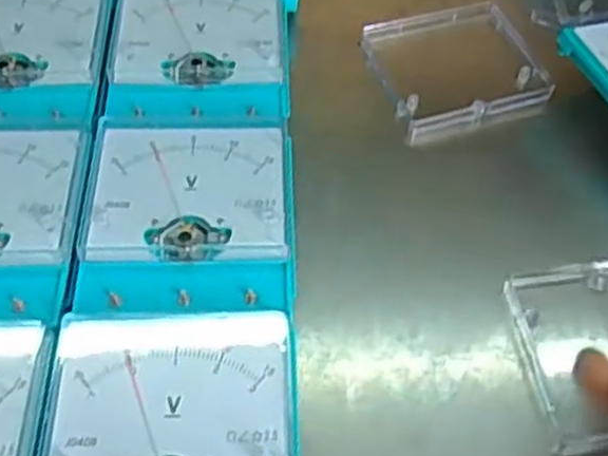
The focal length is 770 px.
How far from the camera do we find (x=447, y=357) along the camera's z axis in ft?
1.227

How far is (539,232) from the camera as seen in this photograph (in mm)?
420

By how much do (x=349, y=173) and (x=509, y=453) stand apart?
0.167 metres

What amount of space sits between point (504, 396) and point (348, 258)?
10.0 cm

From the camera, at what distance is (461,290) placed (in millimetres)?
396

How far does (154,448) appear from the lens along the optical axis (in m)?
0.312

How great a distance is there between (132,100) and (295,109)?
3.80 inches

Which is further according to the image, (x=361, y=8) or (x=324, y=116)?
(x=361, y=8)

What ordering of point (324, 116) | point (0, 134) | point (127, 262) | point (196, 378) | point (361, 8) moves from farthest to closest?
point (361, 8) → point (324, 116) → point (0, 134) → point (127, 262) → point (196, 378)

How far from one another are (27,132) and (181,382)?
0.163 m

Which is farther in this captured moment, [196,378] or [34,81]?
[34,81]

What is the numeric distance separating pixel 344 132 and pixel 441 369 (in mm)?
152

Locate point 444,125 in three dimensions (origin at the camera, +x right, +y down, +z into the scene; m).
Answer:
(0.084, -0.061, 0.457)

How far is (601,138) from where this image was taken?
0.464 meters

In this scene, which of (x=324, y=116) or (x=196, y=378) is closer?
(x=196, y=378)

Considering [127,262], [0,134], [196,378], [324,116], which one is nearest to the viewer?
[196,378]

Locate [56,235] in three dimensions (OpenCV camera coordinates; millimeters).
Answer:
(-115, 3, 366)

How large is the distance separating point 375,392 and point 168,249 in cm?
11.7

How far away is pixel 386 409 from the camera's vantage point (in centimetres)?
36.0

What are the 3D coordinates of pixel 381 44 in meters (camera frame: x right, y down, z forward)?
(0.050, -0.118, 0.489)

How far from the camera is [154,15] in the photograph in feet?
1.485

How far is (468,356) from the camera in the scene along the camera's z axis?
1.229 ft

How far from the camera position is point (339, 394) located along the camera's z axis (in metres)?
0.362
